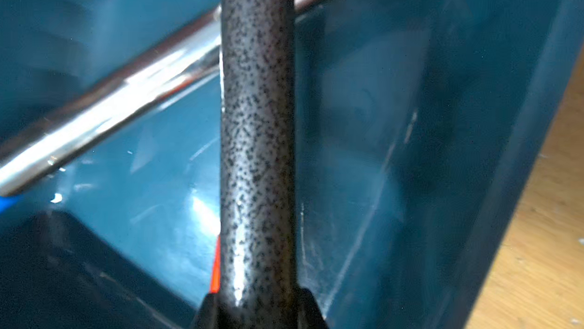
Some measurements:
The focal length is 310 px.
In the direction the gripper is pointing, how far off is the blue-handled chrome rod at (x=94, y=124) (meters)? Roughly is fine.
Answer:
To be level with the blue-handled chrome rod at (x=94, y=124), the gripper must still advance 0.05 meters.
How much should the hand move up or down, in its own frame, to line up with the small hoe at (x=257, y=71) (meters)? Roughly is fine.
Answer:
The TCP, moving up or down in the gripper frame to center on the small hoe at (x=257, y=71), needs to go 0.06 meters up.
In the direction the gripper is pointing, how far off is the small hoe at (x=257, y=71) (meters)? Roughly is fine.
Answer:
To be level with the small hoe at (x=257, y=71), the gripper must still advance 0.02 meters.
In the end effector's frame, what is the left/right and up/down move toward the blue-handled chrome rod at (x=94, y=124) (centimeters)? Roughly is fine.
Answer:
To line the gripper up with the blue-handled chrome rod at (x=94, y=124) in its own frame, it should move 6 centimeters left and 3 centimeters up.
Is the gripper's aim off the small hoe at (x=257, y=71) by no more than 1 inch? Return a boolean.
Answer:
False
